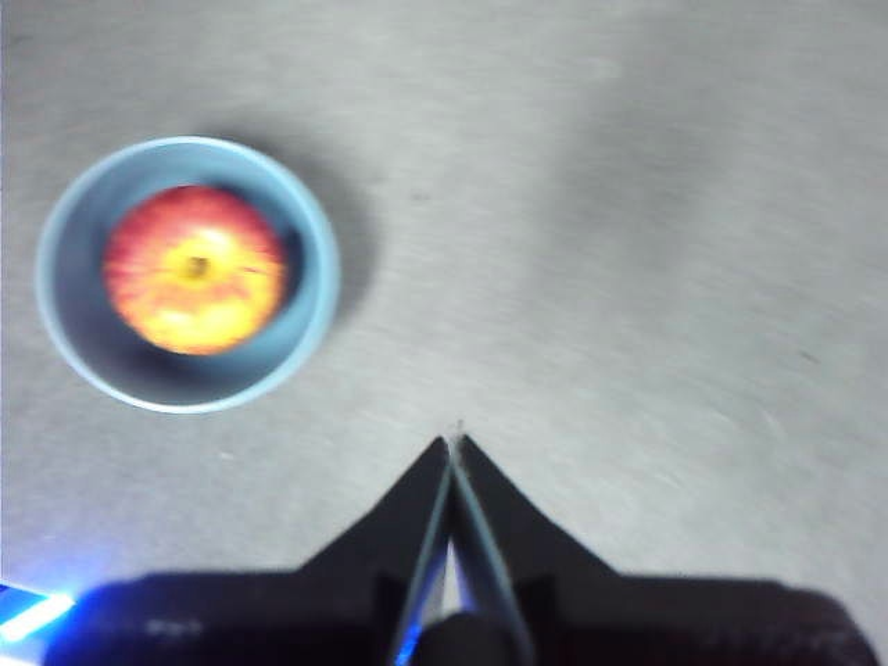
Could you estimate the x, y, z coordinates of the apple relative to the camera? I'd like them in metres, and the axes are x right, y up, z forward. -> (-0.111, 0.029, 0.269)
